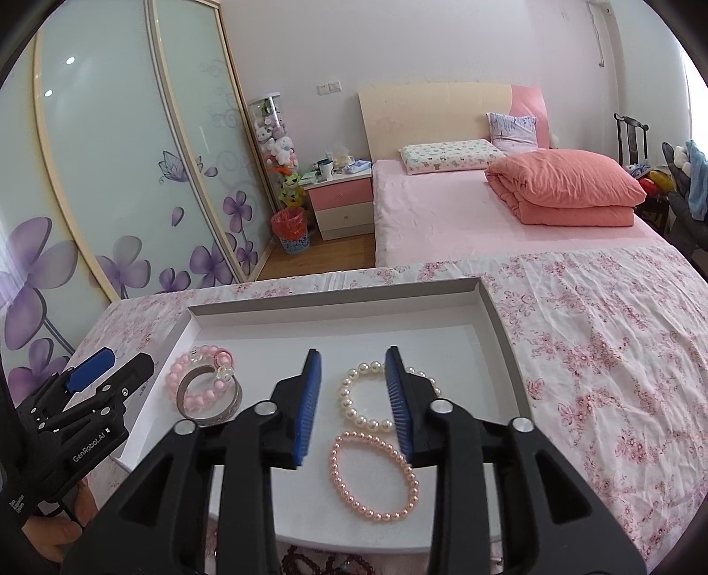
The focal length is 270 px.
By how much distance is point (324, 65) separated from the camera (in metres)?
1.49

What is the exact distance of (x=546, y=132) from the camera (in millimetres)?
1477

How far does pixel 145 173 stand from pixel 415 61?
185.1 cm

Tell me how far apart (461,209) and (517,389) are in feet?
3.49

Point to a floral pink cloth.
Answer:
[597,354]

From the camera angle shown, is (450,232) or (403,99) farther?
(403,99)

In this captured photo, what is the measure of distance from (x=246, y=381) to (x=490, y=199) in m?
1.24

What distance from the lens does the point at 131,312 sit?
386 mm

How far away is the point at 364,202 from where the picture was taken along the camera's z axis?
1.80 m

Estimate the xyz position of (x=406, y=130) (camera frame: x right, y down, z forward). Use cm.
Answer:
(37.8, -111.8, 169.9)

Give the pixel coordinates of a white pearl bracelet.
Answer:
[351, 410]

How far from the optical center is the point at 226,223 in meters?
1.52

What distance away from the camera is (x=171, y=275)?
107.0 cm

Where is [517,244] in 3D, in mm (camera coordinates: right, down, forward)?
(567, -146, 813)

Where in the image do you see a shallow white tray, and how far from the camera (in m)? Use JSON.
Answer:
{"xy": [499, 336], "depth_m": 0.183}

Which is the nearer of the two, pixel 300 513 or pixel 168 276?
pixel 300 513

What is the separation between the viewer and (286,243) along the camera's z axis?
191.0 centimetres

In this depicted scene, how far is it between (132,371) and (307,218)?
199.0 cm

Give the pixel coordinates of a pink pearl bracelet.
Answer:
[376, 478]

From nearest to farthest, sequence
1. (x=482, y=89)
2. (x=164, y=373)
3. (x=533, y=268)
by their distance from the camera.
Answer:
(x=164, y=373) → (x=533, y=268) → (x=482, y=89)

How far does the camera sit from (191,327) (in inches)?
11.18
